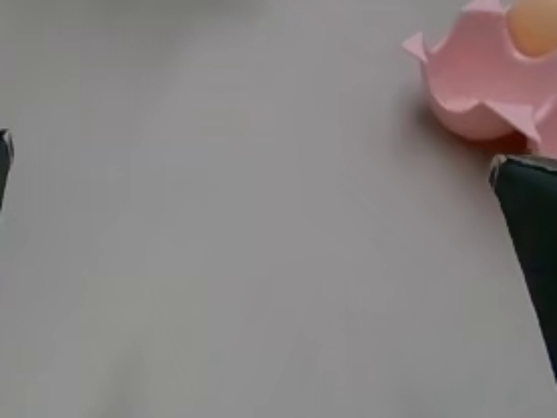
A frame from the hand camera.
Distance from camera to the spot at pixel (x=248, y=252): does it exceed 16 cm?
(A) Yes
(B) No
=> (A) Yes
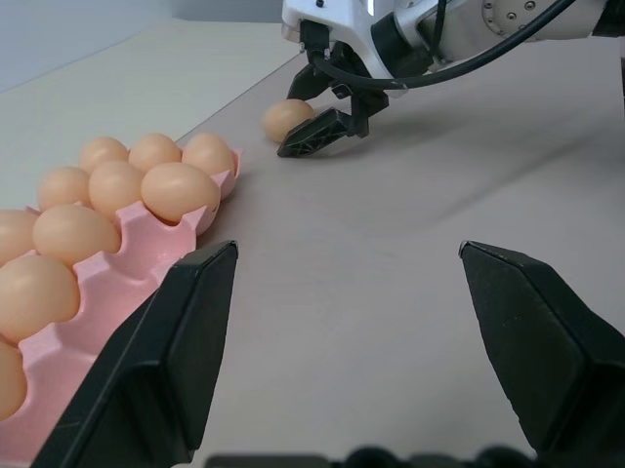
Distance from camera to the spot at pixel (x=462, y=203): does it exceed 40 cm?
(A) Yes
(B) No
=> (B) No
